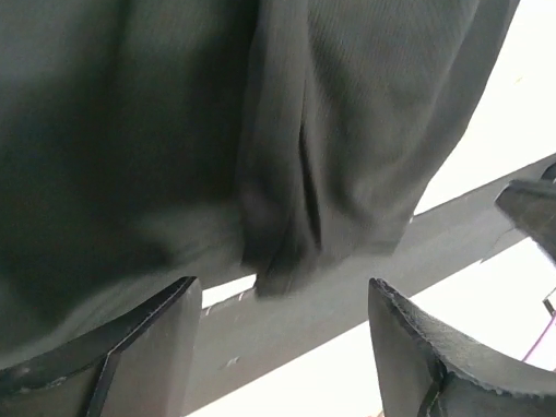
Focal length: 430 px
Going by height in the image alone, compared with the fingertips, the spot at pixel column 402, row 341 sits lower.
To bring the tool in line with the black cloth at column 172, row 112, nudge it left.
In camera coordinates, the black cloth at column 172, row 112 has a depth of 112 mm.
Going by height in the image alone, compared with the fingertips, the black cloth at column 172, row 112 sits higher.
